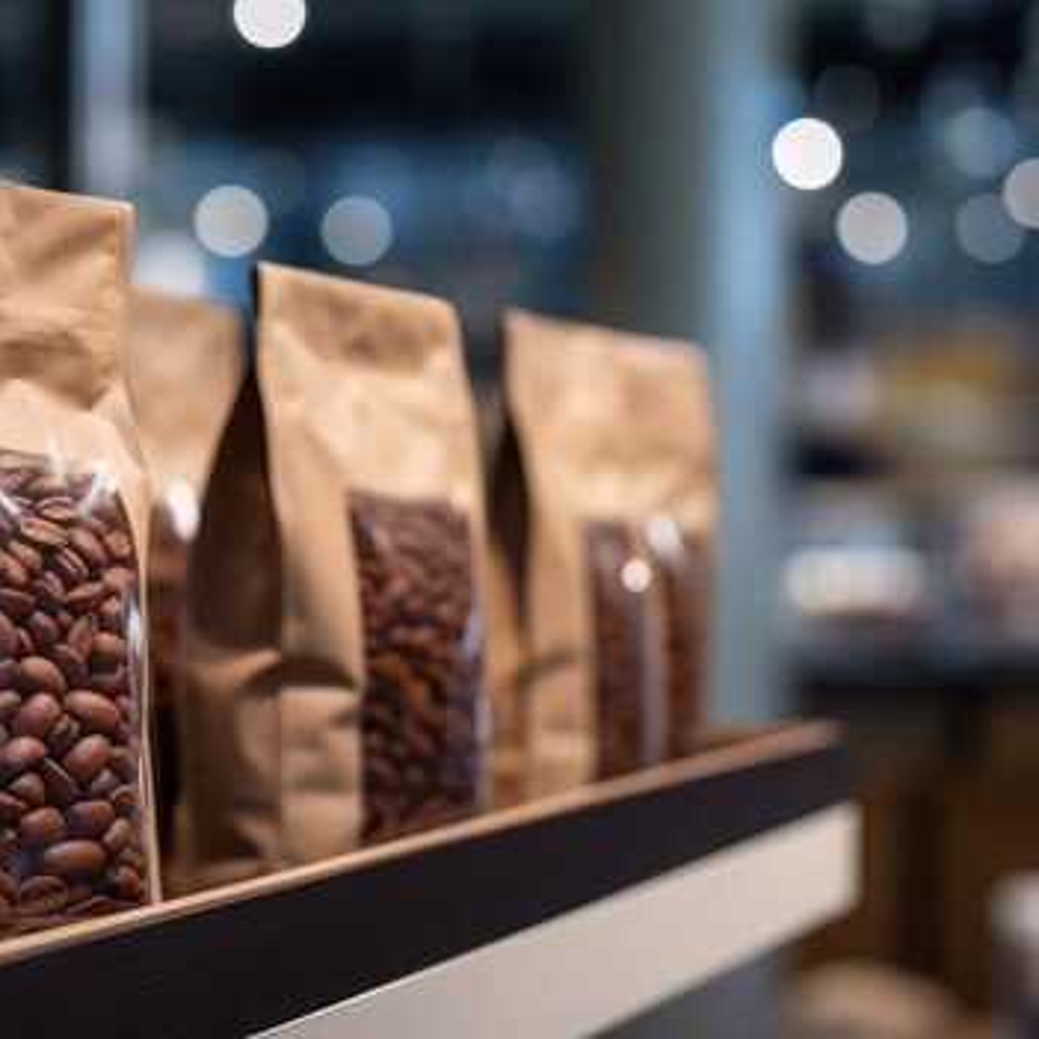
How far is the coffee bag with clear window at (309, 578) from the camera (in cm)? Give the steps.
Edge pixels: (344, 278), (317, 862)
Real size: about 26.2 cm
Size in the image = sqrt((344 - 317)^2 + (862 - 278)^2) = 585 px
Focal length: about 2440 px
Depth = focal length * real size / size in the image = 2440 * 26.2 / 585 = 109.3 cm
